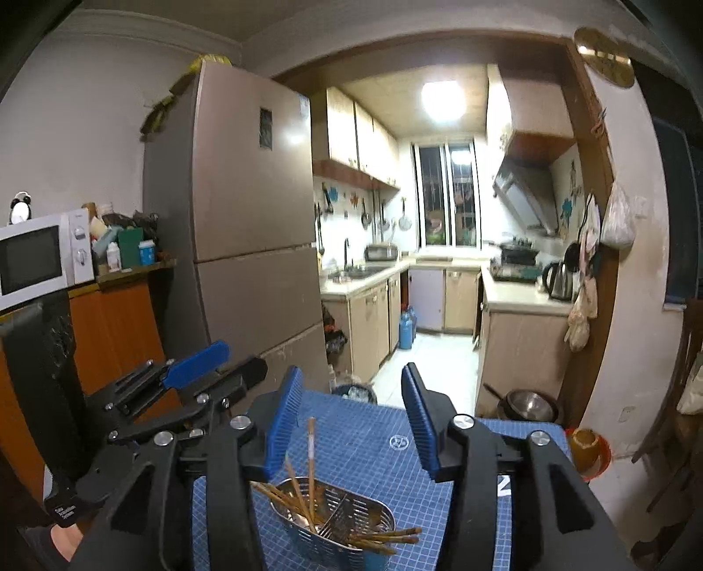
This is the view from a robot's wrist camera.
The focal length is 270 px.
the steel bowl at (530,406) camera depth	1.13 m
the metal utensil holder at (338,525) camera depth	0.27 m
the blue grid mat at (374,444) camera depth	0.51 m
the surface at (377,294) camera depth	2.01 m
